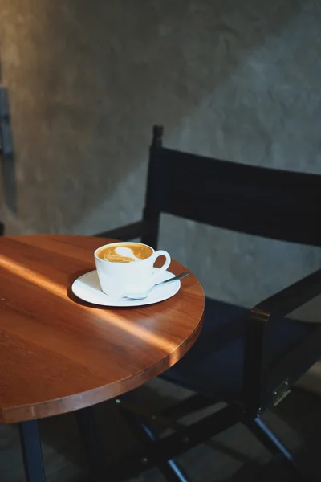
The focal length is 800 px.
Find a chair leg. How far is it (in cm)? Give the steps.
Pixel: (151, 438)
Opposite edges: (120, 406), (181, 481)
Span in pixels = sqrt((181 - 120)^2 + (481 - 406)^2) = 97 px
Real span: about 19.9 cm
Distance from the camera = focal length * real span / span in pixels = 800 * 19.9 / 97 = 164.1 cm
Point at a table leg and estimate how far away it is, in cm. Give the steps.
Pixel: (92, 443)
Opposite edges: (83, 408), (102, 479)
Span in pixels = sqrt((102 - 83)^2 + (479 - 408)^2) = 73 px
Real span: about 14.0 cm
Distance from the camera = focal length * real span / span in pixels = 800 * 14.0 / 73 = 153.4 cm
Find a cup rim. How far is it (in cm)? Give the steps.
Pixel: (121, 243)
Opposite edges: (94, 253), (153, 248)
Span in pixels = sqrt((153 - 94)^2 + (253 - 248)^2) = 59 px
Real span: about 8.9 cm
Distance from the camera = focal length * real span / span in pixels = 800 * 8.9 / 59 = 120.7 cm
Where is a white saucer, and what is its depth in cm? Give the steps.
Pixel: (99, 297)
Opposite edges: (72, 291), (176, 292)
Span in pixels = sqrt((176 - 72)^2 + (292 - 291)^2) = 104 px
Real span: about 15.8 cm
Distance from the camera = focal length * real span / span in pixels = 800 * 15.8 / 104 = 121.5 cm
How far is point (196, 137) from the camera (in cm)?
195.1
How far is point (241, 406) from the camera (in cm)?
128.7
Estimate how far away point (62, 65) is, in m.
2.227
